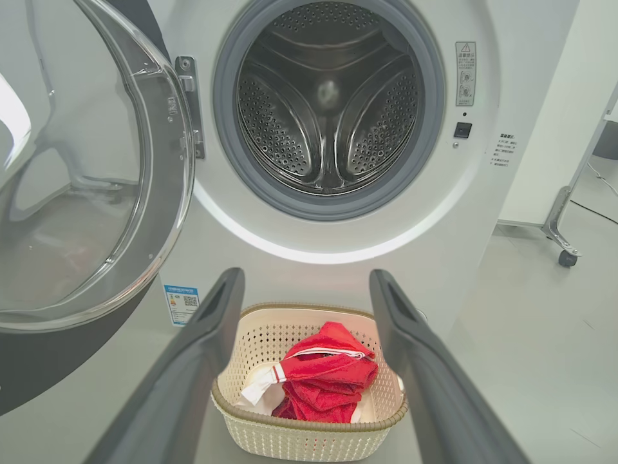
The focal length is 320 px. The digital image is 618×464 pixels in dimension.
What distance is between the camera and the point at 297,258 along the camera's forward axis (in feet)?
1.780

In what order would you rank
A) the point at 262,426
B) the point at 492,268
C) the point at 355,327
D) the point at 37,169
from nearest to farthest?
1. the point at 37,169
2. the point at 262,426
3. the point at 355,327
4. the point at 492,268

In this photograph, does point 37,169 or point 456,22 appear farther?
point 456,22

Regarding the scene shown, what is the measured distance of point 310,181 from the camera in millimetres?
518

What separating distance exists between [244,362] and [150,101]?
0.402 meters

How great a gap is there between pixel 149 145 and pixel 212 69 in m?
0.164

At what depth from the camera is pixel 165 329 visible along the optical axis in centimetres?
60.5

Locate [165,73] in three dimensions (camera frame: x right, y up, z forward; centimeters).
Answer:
(-14.1, 15.5, 31.4)

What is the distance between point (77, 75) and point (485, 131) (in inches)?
18.70

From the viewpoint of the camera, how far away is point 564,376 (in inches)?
25.58

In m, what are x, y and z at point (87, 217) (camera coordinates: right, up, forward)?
(-0.209, 0.014, 0.298)

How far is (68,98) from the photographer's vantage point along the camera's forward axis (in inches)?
10.35

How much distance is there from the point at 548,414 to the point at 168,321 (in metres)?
0.763

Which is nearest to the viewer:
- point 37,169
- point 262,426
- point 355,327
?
point 37,169

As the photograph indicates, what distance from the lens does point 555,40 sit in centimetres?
38.0

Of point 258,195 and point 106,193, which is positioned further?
point 258,195

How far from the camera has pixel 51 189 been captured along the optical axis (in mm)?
264

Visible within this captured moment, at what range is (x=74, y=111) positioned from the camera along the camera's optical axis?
270mm

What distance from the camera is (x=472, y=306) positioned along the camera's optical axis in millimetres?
816

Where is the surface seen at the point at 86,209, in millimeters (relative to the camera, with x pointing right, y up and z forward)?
(-209, 21, 296)

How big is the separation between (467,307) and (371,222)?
0.469 metres

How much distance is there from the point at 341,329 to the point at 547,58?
479 millimetres
